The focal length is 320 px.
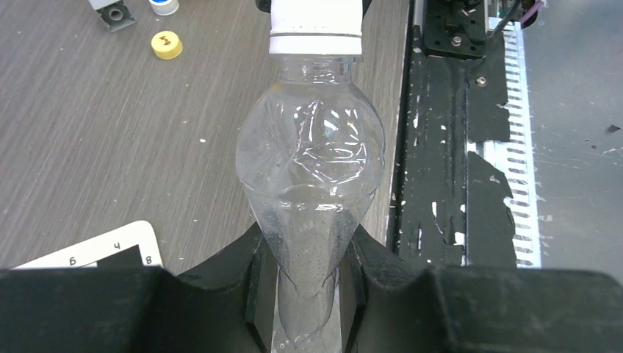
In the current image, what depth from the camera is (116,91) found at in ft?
1.09

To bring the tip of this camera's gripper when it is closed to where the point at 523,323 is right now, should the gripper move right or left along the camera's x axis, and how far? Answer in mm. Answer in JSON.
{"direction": "right", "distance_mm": 24}

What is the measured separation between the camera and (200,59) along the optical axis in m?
0.35

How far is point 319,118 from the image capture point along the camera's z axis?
97mm

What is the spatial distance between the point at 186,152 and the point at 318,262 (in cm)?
25.1

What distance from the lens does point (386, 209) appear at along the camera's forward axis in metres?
0.30

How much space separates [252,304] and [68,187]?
0.31 m

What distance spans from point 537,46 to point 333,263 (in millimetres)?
412

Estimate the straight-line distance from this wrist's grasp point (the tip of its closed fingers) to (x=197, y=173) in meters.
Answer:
0.19

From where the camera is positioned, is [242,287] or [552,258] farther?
[552,258]

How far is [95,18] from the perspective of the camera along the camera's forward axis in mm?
368

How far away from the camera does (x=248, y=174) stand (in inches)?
4.08

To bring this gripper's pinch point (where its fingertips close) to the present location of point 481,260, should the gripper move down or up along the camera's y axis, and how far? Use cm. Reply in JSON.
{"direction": "down", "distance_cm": 5.5}

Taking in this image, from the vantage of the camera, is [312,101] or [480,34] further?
[480,34]

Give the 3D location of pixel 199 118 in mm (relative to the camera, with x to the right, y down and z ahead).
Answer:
(-115, -61, 324)

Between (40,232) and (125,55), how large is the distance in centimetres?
20.0

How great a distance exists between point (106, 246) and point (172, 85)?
6.80 inches

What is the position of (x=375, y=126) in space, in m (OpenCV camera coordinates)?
(0.021, -0.017, 0.104)

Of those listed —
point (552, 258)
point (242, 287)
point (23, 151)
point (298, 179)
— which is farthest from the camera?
point (23, 151)

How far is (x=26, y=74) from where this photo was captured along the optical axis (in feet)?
1.11

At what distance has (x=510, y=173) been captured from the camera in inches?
12.13

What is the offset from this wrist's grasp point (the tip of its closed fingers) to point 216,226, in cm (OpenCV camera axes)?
(-8.2, 2.6, 13.6)

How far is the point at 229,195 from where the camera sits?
29.6cm

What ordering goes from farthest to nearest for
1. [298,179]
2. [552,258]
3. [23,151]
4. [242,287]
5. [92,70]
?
[92,70]
[23,151]
[552,258]
[298,179]
[242,287]

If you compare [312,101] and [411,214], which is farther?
[411,214]

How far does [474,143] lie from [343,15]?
27.5 cm

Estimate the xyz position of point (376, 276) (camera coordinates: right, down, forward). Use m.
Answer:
(0.015, 0.022, 0.071)
